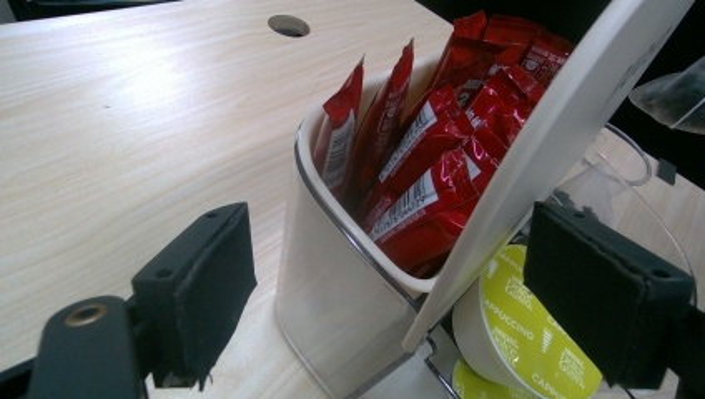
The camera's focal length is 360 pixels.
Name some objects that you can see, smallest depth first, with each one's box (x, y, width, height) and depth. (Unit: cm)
red snack packet: [369, 148, 113, 130], 10.9 cm
red snack packet: [313, 60, 51, 138], 11.1 cm
red snack packet: [361, 86, 110, 143], 11.8 cm
red snack packet: [462, 135, 40, 60], 11.9 cm
red snack packet: [471, 123, 38, 43], 12.3 cm
red snack packet: [344, 40, 70, 169], 13.2 cm
red snack packet: [466, 65, 78, 83], 15.0 cm
red snack packet: [429, 10, 58, 80], 15.8 cm
red snack packet: [441, 42, 61, 66], 16.0 cm
red snack packet: [482, 15, 62, 51], 17.0 cm
red snack packet: [520, 32, 54, 54], 17.4 cm
clear plastic bag: [629, 57, 76, 78], 18.3 cm

